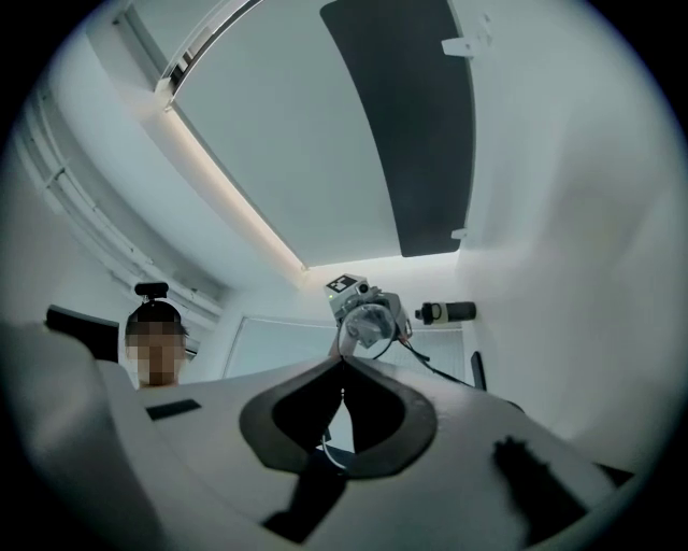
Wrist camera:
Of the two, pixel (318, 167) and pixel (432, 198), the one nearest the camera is pixel (432, 198).
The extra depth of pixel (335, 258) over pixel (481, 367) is sixty-eight centimetres.
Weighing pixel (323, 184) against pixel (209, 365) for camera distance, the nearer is pixel (323, 184).
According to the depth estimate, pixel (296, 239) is ninety-eight centimetres from the camera.
